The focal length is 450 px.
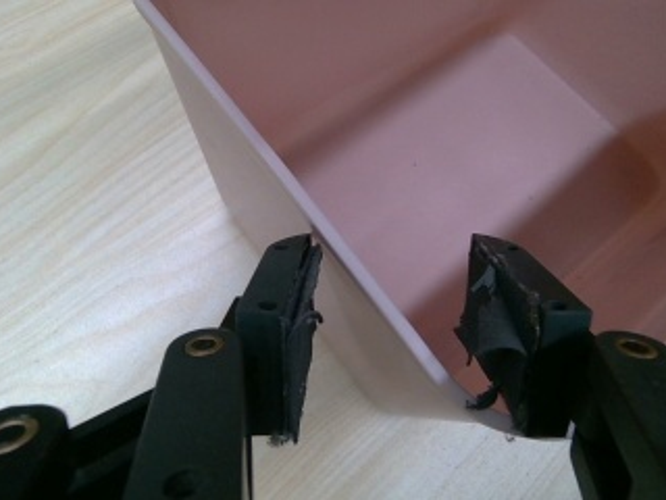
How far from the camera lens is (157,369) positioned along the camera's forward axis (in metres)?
0.20

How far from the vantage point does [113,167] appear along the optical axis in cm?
23.4

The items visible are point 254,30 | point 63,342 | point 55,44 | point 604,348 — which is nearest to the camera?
point 604,348

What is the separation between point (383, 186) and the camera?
23.5cm

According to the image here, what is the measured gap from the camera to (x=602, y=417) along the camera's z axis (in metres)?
0.07

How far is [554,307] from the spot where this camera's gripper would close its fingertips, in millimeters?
46

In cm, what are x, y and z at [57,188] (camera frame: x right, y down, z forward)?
(-13.6, -3.0, 22.8)

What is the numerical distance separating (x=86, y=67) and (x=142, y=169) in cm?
7.5

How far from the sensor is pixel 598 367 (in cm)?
6.5

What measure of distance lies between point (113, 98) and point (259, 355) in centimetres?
22.8

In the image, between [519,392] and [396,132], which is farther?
[396,132]

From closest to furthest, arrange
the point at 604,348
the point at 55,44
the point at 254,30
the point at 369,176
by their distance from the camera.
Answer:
the point at 604,348
the point at 254,30
the point at 369,176
the point at 55,44

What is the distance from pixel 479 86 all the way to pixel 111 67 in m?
0.21

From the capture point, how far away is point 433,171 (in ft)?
0.79

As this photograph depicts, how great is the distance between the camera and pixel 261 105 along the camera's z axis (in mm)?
211

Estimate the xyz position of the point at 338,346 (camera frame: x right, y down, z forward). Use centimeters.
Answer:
(0.2, 3.9, 18.1)

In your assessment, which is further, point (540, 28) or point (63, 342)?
point (540, 28)

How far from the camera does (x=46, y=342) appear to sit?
0.663 feet

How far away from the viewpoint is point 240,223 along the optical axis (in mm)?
218

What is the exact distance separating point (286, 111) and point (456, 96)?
0.335 ft

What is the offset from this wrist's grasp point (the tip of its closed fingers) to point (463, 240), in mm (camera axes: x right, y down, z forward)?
(52, -12, 114)

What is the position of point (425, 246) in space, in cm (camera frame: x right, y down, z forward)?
(4.7, -0.2, 22.5)

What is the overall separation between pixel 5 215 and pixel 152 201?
69mm

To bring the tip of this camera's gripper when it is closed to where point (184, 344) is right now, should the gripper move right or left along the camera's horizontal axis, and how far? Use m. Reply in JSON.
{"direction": "left", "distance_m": 0.037}

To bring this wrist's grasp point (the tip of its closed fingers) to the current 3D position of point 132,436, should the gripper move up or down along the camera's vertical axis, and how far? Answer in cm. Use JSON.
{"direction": "down", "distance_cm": 2.0}

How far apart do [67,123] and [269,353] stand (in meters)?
0.23
